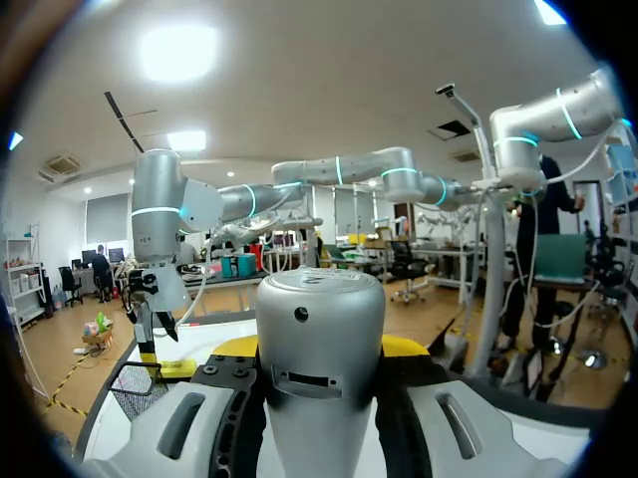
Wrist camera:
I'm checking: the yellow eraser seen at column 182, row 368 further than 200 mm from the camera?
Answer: Yes
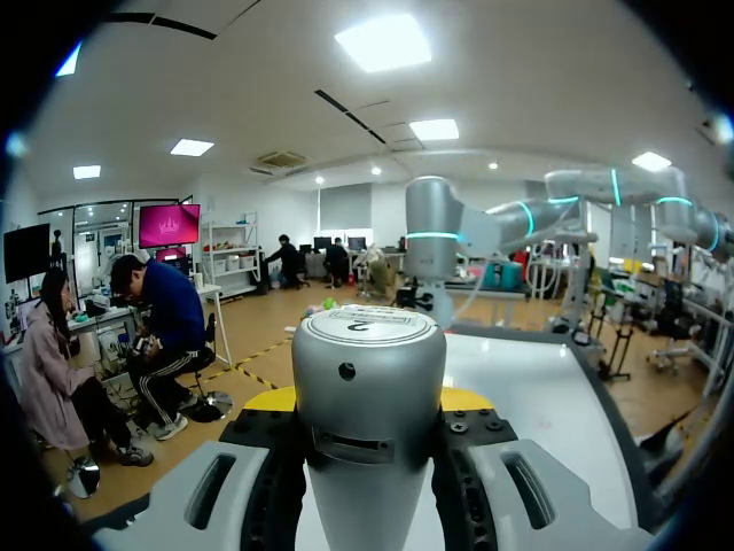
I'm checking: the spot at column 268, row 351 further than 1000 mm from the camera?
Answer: Yes
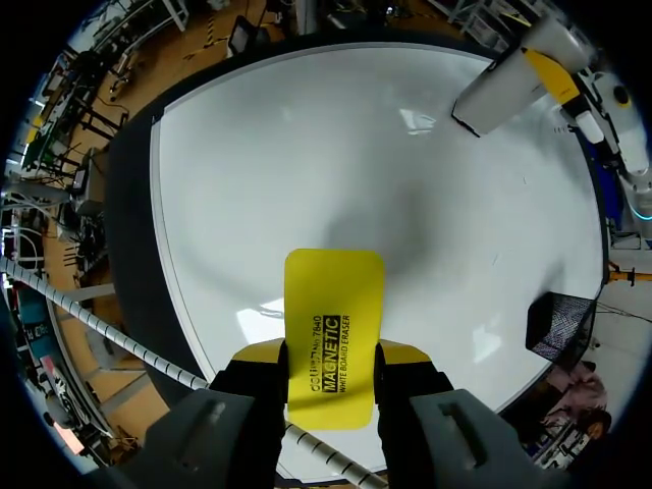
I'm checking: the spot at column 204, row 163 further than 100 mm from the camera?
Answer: Yes
